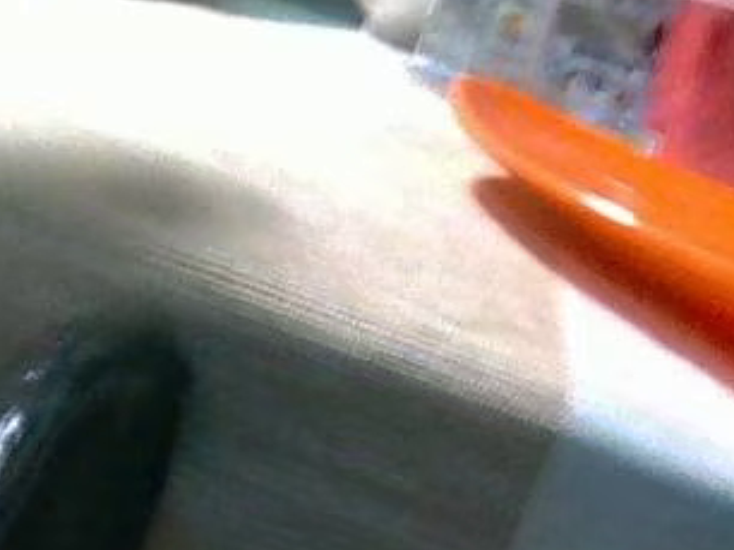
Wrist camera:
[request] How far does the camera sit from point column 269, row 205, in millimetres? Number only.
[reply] 133
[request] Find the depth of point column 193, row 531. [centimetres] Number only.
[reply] 10.0
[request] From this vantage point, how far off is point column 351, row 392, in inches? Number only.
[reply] 3.9
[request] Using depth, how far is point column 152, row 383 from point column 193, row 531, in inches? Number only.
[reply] 0.7
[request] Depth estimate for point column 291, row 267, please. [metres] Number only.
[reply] 0.111
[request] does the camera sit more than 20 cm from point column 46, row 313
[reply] no
